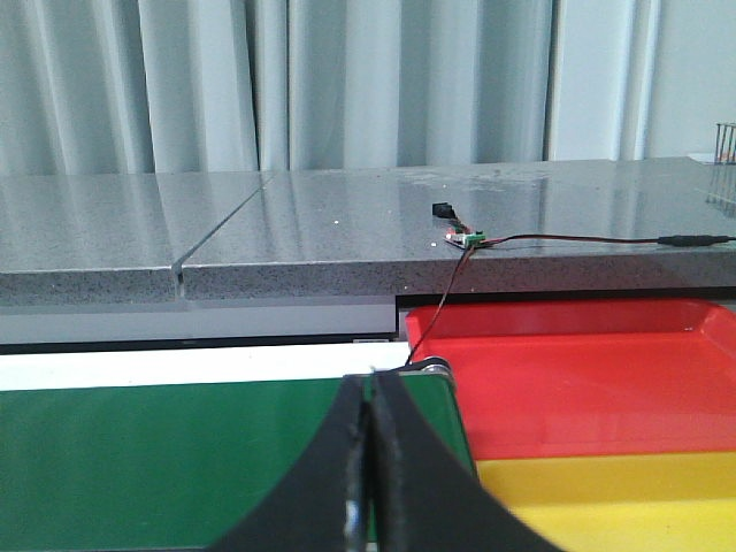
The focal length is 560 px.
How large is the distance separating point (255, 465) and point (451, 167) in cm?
91.9

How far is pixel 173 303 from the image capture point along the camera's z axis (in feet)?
1.946

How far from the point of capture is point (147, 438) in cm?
34.6

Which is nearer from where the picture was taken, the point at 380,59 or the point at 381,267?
the point at 381,267

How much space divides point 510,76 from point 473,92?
8.9 centimetres

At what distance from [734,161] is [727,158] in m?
0.014

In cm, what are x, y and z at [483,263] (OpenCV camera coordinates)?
(12.0, 0.1, 57.0)

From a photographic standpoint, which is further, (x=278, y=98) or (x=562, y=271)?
(x=278, y=98)

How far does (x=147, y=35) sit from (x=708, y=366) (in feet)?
3.584

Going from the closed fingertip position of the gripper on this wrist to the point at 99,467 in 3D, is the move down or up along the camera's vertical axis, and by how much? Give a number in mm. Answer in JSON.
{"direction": "down", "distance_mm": 84}

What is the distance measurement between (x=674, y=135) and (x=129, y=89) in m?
1.113

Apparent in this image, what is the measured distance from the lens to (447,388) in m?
0.386

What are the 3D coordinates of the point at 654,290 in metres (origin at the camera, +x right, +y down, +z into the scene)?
(0.300, 0.029, 0.589)

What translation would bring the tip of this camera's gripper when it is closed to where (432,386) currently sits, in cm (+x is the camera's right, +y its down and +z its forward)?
(4.4, 5.3, 27.0)

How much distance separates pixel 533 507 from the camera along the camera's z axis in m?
0.368

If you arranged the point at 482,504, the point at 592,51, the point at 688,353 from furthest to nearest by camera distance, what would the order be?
the point at 592,51 → the point at 688,353 → the point at 482,504

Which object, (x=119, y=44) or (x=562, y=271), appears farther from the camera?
(x=119, y=44)

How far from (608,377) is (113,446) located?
413mm

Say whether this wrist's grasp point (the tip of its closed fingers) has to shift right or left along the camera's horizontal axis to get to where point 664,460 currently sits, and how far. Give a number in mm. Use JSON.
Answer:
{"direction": "right", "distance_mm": 191}

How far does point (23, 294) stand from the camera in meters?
0.586

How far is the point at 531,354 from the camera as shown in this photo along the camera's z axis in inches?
22.30

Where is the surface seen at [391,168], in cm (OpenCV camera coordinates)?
(5.6, -19.3, 116.3)

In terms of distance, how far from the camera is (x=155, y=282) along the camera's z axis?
580 millimetres

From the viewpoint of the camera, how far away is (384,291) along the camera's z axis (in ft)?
1.917

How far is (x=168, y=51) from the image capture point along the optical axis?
1.144m

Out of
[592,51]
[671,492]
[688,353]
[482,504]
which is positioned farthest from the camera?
[592,51]

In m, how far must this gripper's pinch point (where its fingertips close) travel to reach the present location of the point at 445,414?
0.253
